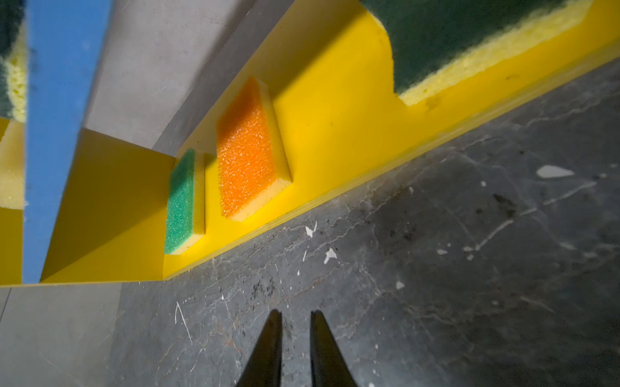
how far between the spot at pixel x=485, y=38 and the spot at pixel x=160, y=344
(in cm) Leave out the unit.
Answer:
42.5
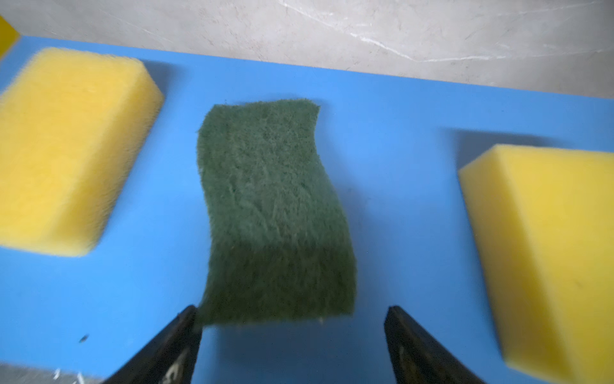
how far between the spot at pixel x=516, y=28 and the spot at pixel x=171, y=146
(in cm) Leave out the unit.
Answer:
39.3
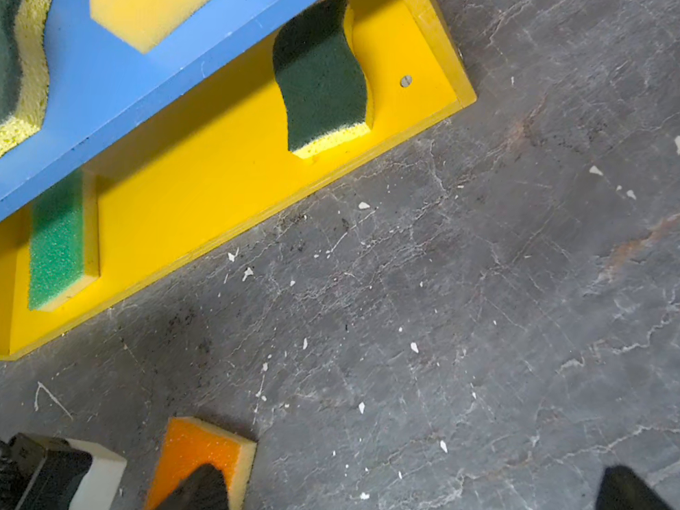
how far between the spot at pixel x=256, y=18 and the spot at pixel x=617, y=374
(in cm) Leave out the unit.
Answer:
25.2
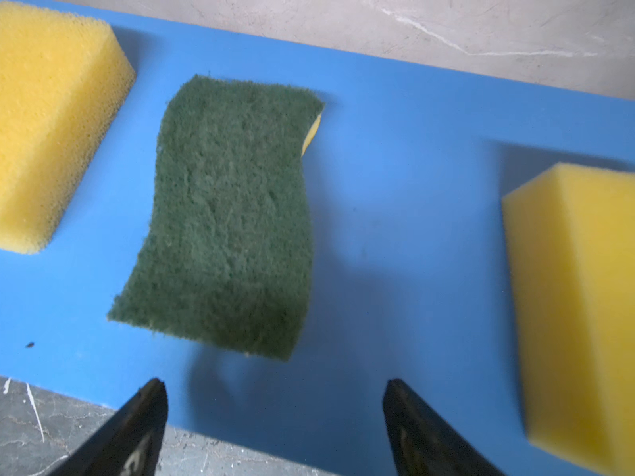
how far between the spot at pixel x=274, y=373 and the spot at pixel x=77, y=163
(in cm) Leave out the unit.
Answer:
13.3
